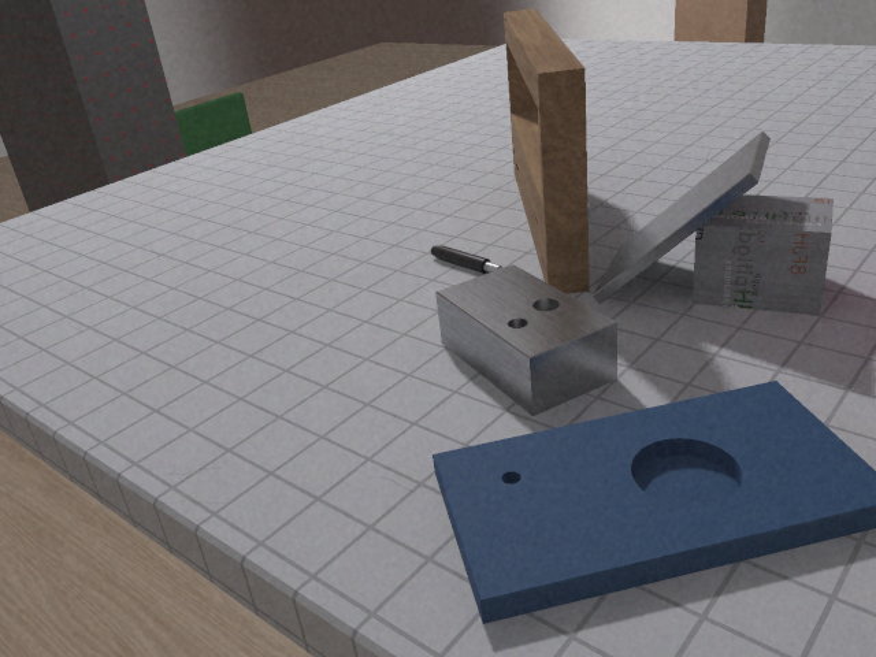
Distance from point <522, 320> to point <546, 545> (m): 0.116 metres
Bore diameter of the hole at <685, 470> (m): 0.037 metres
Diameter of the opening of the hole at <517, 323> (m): 0.009 metres
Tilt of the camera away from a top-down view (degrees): 61°
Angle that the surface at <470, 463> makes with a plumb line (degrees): 90°
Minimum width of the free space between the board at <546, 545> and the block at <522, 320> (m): 0.022 metres
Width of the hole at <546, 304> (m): 0.012 metres
